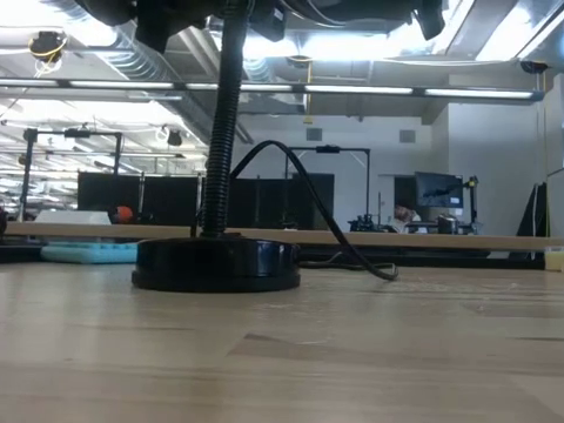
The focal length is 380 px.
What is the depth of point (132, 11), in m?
0.450
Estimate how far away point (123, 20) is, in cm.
45.2
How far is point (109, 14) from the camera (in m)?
0.435
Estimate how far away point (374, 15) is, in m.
0.328
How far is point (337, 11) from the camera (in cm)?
33.0
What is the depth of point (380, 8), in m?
0.319
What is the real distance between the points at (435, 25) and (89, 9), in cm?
38.8
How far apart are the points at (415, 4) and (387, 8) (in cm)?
3.9
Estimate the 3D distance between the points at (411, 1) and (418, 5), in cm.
1.4
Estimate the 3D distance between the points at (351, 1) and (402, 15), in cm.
4.5
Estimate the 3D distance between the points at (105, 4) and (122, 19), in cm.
3.3
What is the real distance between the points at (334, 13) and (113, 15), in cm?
27.8
